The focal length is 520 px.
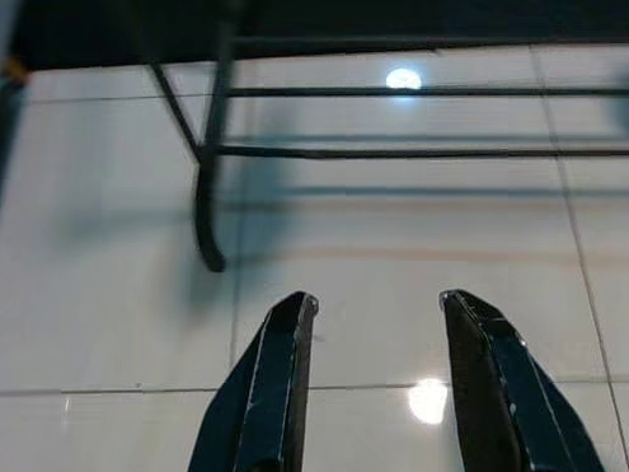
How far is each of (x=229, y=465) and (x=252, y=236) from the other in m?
0.80

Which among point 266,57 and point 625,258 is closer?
point 625,258

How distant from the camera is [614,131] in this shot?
0.89 meters

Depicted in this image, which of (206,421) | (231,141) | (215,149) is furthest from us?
(231,141)

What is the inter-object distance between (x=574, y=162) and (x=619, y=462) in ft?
1.57

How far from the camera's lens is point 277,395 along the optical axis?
0.255 ft

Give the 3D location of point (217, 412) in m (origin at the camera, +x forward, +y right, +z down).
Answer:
(0.076, -0.014, 0.026)

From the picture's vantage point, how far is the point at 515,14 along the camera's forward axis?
39.36 inches

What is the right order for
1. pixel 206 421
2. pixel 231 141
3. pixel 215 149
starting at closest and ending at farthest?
pixel 206 421 < pixel 215 149 < pixel 231 141

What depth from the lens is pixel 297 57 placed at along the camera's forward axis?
101.0 centimetres

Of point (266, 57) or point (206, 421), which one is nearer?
point (206, 421)

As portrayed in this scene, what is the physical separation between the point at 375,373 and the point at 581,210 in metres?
0.44

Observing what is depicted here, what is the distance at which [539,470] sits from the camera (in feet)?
0.21

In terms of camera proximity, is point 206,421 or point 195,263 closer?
point 206,421

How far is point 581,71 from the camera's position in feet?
3.09

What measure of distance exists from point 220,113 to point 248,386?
75.6cm

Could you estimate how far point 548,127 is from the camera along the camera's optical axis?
900mm

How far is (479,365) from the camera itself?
85 millimetres

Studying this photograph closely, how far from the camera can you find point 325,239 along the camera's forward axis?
33.40 inches

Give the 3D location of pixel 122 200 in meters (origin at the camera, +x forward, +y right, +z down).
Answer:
(0.915, -0.328, -0.061)

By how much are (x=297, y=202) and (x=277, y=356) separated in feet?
2.62

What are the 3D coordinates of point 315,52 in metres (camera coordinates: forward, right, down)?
(1.012, 0.004, -0.356)

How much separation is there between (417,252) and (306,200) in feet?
0.67
